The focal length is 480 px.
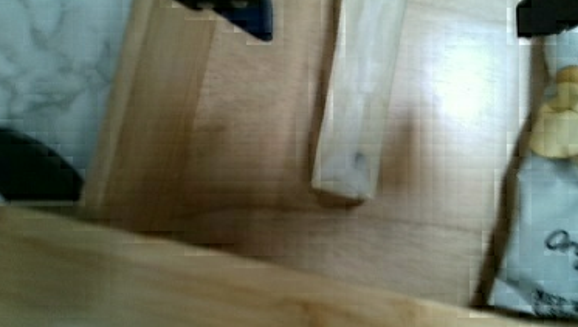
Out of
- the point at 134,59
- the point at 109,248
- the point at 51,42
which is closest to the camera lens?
the point at 109,248

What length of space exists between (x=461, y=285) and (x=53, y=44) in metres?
0.285

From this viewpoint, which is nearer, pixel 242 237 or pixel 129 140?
pixel 129 140

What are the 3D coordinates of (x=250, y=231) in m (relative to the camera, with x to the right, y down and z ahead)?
(-0.021, 0.037, 0.257)

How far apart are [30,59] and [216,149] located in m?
0.147

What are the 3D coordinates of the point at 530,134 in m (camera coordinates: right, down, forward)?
(0.122, -0.015, 0.240)

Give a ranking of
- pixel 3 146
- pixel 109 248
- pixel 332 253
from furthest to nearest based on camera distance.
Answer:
pixel 3 146 > pixel 332 253 > pixel 109 248

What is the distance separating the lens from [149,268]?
15.9 cm

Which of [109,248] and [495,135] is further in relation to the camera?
[495,135]

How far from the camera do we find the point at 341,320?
152 mm

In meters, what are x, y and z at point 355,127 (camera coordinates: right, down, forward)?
(0.032, -0.017, 0.228)

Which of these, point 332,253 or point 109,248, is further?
point 332,253

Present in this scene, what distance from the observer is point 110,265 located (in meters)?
0.160

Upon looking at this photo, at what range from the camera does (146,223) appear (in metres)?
0.231

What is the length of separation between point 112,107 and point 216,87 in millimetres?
89

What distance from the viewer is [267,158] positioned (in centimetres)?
26.2

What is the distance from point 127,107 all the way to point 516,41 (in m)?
0.204

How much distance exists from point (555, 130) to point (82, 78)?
272 millimetres

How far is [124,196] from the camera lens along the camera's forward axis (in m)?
0.201

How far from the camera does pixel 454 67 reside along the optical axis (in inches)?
10.21

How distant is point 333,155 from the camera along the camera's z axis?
22.7 cm

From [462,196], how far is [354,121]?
0.074 meters

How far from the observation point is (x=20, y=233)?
0.536 feet
